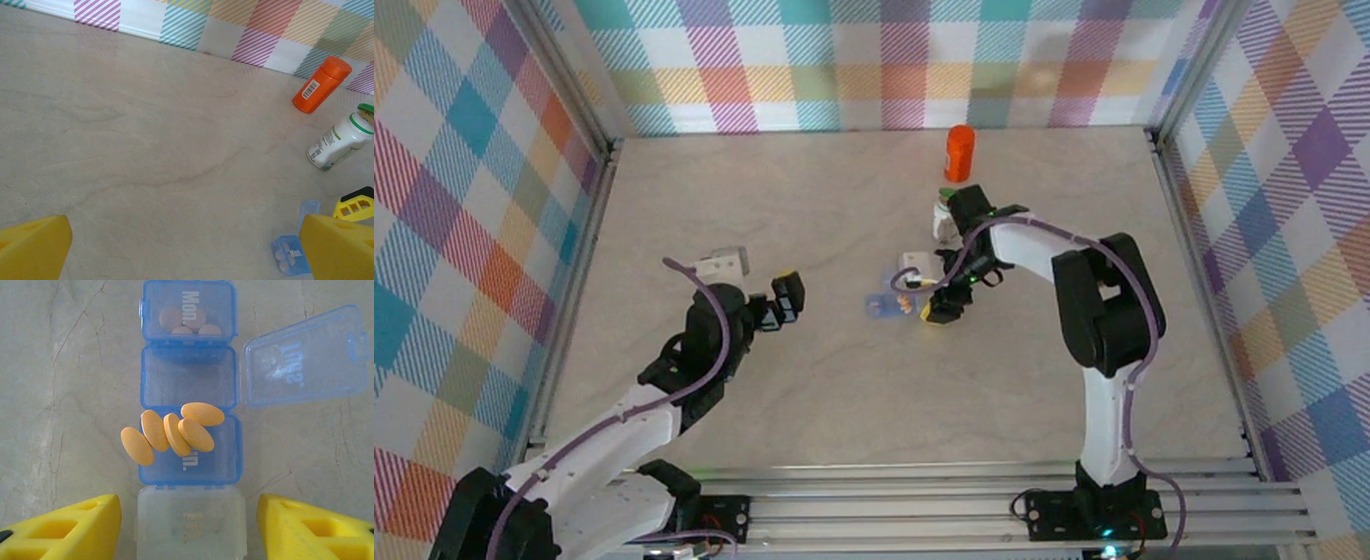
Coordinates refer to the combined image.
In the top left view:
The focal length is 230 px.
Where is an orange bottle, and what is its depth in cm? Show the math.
Pixel: (321, 84)
Edges: (311, 76), (330, 93)
Apparent size = sqrt((330 - 311)^2 + (93 - 76)^2) = 25 px
Physical size ≈ 4.9 cm
Distance = focal length * physical size / apparent size = 230 * 4.9 / 25 = 45.1 cm
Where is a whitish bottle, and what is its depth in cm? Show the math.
Pixel: (342, 141)
Edges: (334, 125), (356, 150)
Apparent size = sqrt((356 - 334)^2 + (150 - 125)^2) = 33 px
Physical size ≈ 4.7 cm
Distance = focal length * physical size / apparent size = 230 * 4.7 / 33 = 32.8 cm
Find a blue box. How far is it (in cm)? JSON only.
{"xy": [290, 255], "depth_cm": 25.0}
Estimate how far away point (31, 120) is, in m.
0.29
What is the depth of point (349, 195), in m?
0.28
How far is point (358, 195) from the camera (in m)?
0.27
